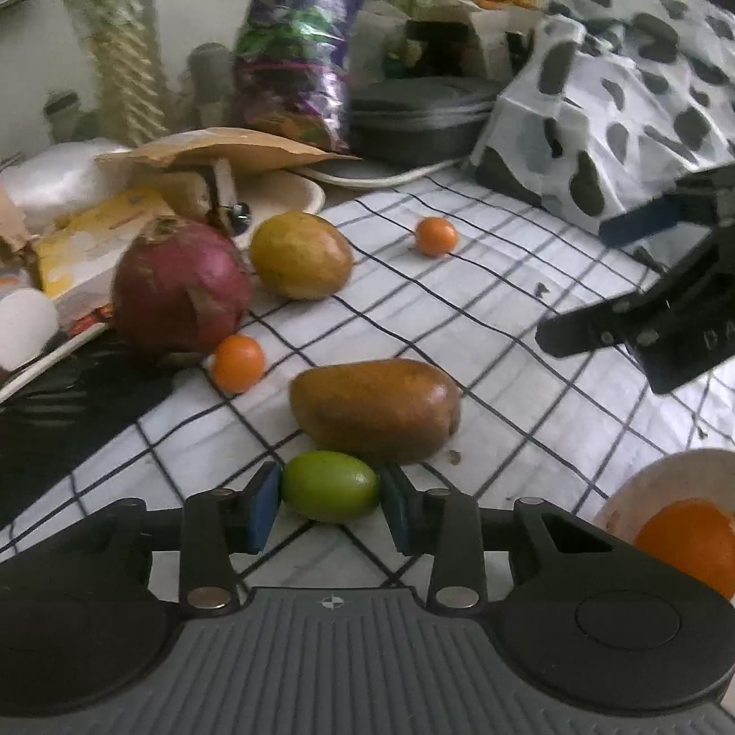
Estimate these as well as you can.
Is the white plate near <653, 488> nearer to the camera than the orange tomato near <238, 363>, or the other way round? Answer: The white plate is closer.
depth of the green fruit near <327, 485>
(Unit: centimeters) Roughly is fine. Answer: Approximately 14 cm.
